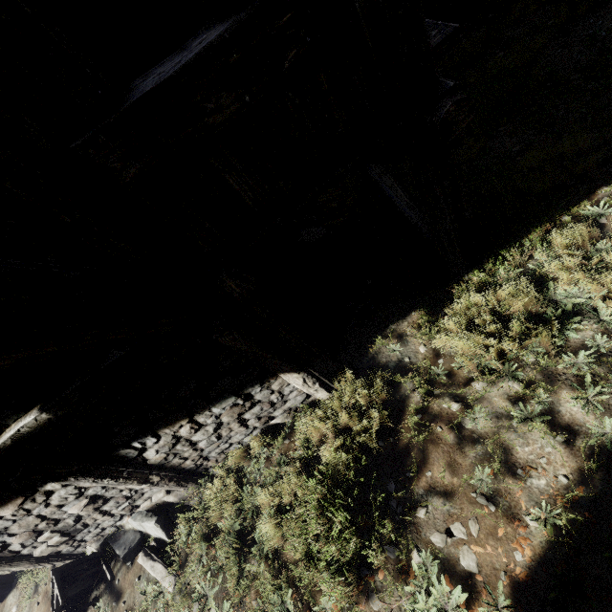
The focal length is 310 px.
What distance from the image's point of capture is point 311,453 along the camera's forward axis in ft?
11.9

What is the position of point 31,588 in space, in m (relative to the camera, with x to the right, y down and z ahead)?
(-4.66, 4.79, 5.18)

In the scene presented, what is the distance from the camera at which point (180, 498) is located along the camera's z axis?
169 inches

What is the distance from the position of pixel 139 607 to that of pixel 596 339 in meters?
5.95

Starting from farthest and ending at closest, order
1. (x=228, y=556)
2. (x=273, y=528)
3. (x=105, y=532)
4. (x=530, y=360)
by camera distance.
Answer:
(x=105, y=532) → (x=228, y=556) → (x=273, y=528) → (x=530, y=360)

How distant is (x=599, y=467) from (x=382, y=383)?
183cm

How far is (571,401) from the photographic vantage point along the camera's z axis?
102 inches

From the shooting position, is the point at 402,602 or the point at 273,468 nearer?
the point at 402,602

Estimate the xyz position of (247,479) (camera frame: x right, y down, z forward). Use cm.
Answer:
(-77, 228, 403)

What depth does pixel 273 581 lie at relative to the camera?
3.09m

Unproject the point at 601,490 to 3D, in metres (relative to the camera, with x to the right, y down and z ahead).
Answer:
(2.13, 1.33, 2.21)

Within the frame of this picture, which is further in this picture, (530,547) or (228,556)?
(228,556)

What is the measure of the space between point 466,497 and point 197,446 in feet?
9.75

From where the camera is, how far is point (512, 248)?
3508 mm

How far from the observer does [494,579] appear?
7.45 ft

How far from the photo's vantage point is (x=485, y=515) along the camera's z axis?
2.49 meters

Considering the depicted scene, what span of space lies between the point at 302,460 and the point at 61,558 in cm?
426

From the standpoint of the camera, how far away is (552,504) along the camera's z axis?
91.0 inches

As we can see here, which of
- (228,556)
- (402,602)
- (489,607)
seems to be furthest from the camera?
(228,556)

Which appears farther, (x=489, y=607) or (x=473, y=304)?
(x=473, y=304)

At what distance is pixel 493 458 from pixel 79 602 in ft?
19.7

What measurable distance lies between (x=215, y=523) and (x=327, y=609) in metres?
1.73

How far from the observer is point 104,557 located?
4.48m
